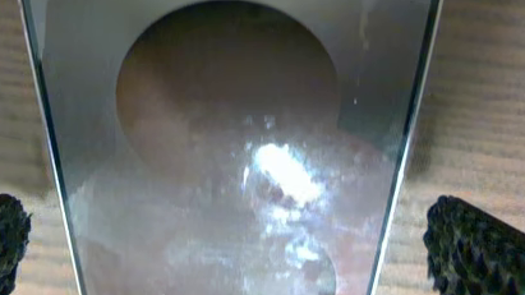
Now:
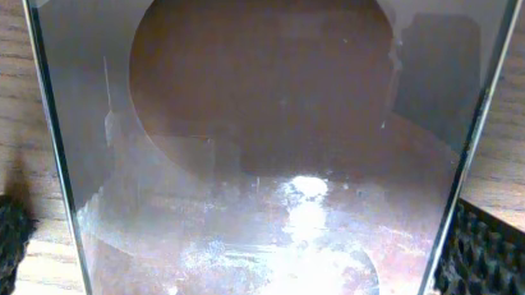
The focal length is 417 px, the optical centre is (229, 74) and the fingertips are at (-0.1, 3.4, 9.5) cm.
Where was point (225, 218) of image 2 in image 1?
[200, 220]
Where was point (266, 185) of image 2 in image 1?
[234, 191]
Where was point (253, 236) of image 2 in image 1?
[225, 235]
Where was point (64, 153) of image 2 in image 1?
[64, 167]
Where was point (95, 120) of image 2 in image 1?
[90, 139]
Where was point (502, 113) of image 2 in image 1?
[433, 123]
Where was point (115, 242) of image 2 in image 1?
[105, 243]
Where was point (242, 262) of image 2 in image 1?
[216, 258]
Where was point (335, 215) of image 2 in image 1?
[294, 215]
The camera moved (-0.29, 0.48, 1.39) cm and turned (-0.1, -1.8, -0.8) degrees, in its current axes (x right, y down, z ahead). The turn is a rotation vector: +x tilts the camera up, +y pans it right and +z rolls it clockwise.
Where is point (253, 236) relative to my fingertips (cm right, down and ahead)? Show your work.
Same point in image 1: (225, 235)
Lens distortion: small
With the camera's turn undone = (225, 235) rotated by (0.1, 1.8, 0.8) degrees = (236, 234)
Disparity in x = 236 - 253 = -17 px
Pixels from centre = 236 - 229 = 7 px
Depth = (focal length * move right - pixels from centre * move ahead) / disparity = (417 * (-0.29) - 7 * 1.39) / (-17) = (-120.93 - 9.73) / (-17) = -130.66 / (-17) = 7.7 cm
Right of the camera = (x - centre x) * depth / focal length = (253 - 229) * 7.7 / 417 = 0.4 cm
Down from the camera = (y - centre y) * depth / focal length = (236 - 74) * 7.7 / 417 = 3.0 cm
Offset = (right, down, depth) - fingertips = (0.4, 3.0, 7.7) - (-0.1, 3.4, 9.5) = (0.5, -0.4, -1.8) cm
If I closed now, would that point be between the fingertips? maybe
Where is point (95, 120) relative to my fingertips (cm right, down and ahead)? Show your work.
Same point in image 1: (90, 139)
Lens distortion: small
With the camera's turn undone = (90, 139) rotated by (0.1, 1.8, 0.8) degrees = (104, 136)
Disparity in y = 136 - 120 = 16 px
Pixels from centre = 136 - 74 = 62 px
Depth = (focal length * move down - pixels from centre * move ahead) / disparity = (417 * 0.48 - 62 * 1.39) / 16 = (200.16 - 86.18) / 16 = 113.98 / 16 = 7.1 cm
Right of the camera = (x - centre x) * depth / focal length = (95 - 229) * 7.1 / 417 = -2.3 cm
Down from the camera = (y - centre y) * depth / focal length = (120 - 74) * 7.1 / 417 = 0.8 cm
Offset = (right, down, depth) - fingertips = (-2.3, 0.8, 7.1) - (-0.1, 3.4, 9.5) = (-2.2, -2.6, -2.4) cm
If I closed now, would that point be between the fingertips? no
